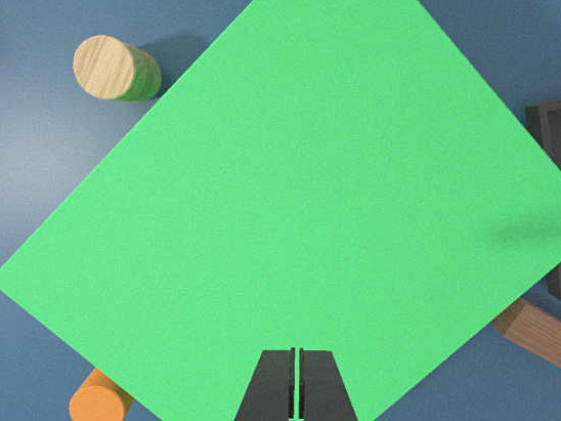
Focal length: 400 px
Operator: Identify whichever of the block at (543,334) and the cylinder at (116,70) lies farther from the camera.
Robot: block
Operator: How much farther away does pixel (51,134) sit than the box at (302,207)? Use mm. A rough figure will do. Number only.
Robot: 93
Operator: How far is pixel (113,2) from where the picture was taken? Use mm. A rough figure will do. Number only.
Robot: 237
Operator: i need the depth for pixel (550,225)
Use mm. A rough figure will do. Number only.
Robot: 163
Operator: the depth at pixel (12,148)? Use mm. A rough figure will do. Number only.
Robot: 259
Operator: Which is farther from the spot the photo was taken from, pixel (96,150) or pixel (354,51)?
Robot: pixel (96,150)
